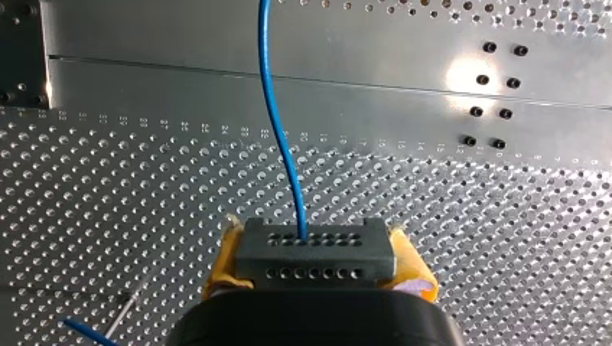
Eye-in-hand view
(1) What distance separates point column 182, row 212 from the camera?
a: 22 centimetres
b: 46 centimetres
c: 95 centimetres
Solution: b
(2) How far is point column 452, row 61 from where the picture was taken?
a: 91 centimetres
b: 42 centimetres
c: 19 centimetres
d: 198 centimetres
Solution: b
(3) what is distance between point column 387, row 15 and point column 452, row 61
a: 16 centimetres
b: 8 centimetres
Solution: b
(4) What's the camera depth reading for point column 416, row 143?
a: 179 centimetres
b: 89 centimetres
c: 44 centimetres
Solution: c
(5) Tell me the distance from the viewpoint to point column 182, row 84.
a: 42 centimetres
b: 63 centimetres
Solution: a
